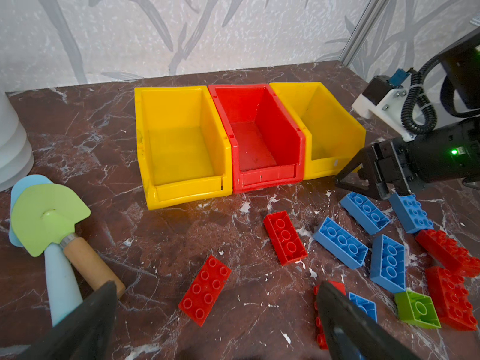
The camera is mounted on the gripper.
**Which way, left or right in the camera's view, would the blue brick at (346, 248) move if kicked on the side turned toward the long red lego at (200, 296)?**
right

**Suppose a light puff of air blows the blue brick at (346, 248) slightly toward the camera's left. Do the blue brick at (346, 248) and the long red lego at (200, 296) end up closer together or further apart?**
closer together

